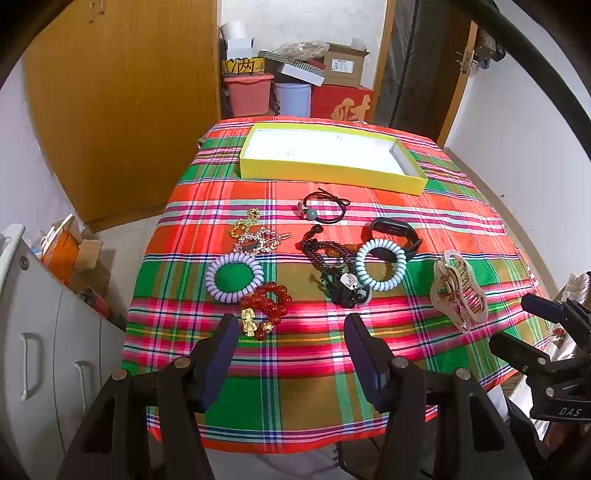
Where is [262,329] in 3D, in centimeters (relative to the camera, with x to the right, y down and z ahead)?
(-2.4, 5.8, 17.4)

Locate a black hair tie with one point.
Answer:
[325,210]

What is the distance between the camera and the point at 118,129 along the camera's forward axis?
1.772 feet

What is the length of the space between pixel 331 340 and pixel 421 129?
238.4 centimetres

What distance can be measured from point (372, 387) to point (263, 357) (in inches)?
4.48

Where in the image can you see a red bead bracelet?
(266, 306)

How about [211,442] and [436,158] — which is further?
[436,158]

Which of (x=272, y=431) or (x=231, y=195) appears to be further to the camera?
(x=231, y=195)

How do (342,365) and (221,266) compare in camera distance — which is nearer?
(342,365)

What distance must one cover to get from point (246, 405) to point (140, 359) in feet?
0.328

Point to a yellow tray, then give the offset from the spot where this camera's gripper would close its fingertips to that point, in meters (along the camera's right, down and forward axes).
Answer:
(325, 174), offset (0.045, -0.148, 0.160)

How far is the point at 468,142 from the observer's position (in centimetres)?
133.8

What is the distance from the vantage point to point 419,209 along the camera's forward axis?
0.290 m

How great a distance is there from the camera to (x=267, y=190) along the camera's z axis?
0.287 meters

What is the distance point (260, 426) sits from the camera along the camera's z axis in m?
0.130

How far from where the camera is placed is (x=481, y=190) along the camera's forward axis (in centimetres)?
136.3

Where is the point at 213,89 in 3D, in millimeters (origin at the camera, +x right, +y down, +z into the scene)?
(-267, -568, 578)

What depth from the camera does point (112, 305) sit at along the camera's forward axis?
0.660m

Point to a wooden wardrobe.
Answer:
(121, 111)

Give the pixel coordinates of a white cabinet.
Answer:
(44, 332)

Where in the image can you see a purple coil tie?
(235, 273)

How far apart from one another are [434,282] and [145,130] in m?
0.924

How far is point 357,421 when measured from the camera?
131 mm
